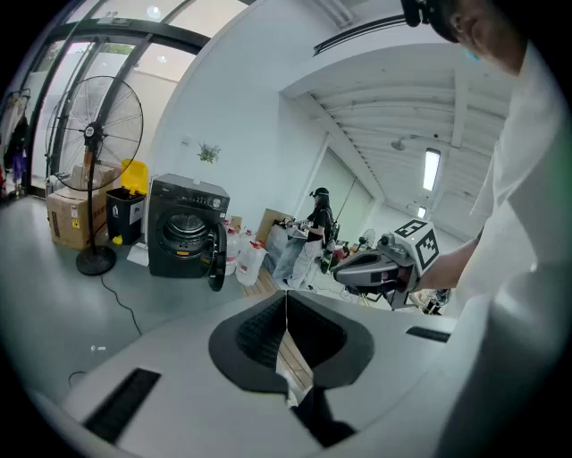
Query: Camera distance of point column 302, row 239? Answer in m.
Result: 2.122 m
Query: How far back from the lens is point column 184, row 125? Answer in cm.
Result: 107.3 cm
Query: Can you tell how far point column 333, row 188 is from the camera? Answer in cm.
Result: 313.0 cm
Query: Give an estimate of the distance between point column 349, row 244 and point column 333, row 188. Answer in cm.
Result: 272.9 cm
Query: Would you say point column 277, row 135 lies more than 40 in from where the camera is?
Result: yes
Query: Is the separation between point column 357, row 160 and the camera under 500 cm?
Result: yes
